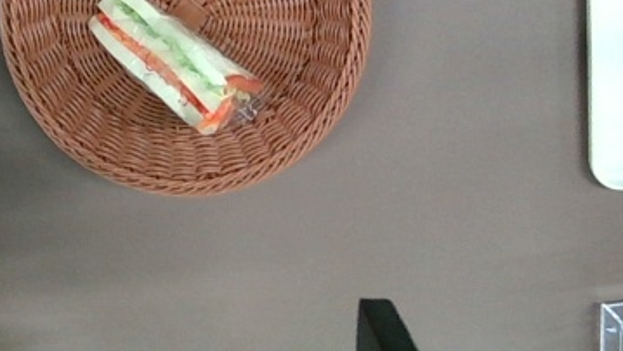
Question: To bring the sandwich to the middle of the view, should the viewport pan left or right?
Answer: Left.

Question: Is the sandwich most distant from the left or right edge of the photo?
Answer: Right.

